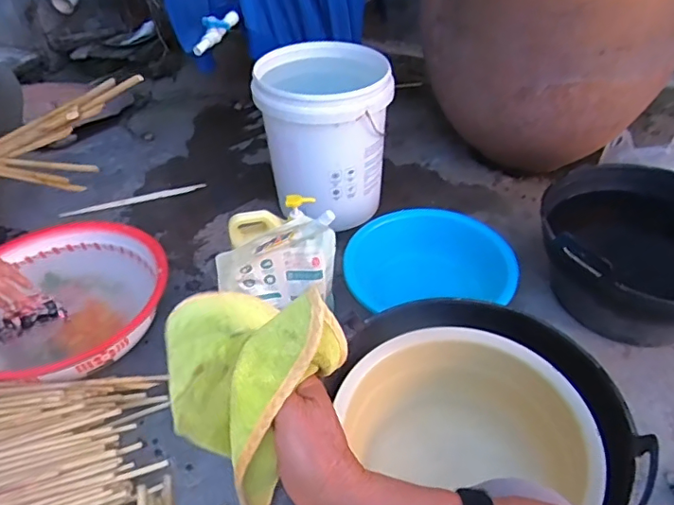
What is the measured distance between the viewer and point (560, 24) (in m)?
0.944

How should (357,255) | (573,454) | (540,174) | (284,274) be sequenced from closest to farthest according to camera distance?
(573,454), (284,274), (357,255), (540,174)

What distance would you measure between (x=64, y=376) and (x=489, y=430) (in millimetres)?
688

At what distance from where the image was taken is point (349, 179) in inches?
45.04

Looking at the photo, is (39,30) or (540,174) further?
(39,30)

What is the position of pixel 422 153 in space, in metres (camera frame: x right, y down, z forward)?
(0.232, -0.265, 1.415)

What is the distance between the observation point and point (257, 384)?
0.347 m

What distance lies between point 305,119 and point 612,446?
2.496 feet

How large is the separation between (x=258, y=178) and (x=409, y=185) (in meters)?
0.393

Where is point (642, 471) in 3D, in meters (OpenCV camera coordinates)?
(0.354, 0.254, 0.590)

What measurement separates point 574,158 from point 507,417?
2.371ft

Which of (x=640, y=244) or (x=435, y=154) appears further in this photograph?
(x=435, y=154)

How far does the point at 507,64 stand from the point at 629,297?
19.76 inches

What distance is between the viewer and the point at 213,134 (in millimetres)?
1550

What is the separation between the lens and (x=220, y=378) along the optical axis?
0.379 meters

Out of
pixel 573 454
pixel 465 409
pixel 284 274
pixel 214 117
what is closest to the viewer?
pixel 573 454

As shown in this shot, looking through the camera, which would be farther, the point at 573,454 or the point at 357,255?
the point at 357,255

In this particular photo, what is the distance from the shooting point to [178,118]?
63.79 inches

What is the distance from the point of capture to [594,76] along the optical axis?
3.283ft

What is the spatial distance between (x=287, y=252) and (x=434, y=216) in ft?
1.147

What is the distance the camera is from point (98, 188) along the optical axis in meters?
1.370

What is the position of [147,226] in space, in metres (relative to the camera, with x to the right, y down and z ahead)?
(-0.464, -0.064, 1.335)

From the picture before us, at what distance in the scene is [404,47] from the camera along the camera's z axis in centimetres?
182.2
